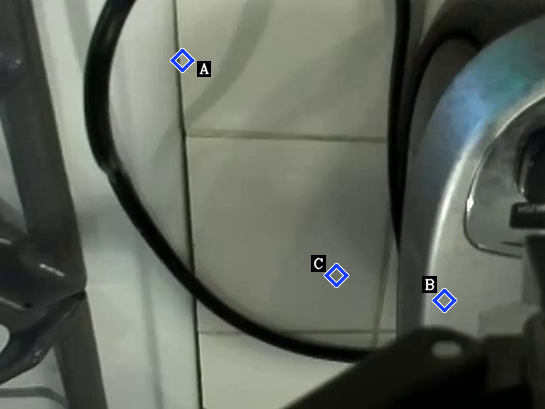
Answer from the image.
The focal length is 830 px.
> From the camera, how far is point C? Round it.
36 cm
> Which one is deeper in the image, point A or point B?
point A
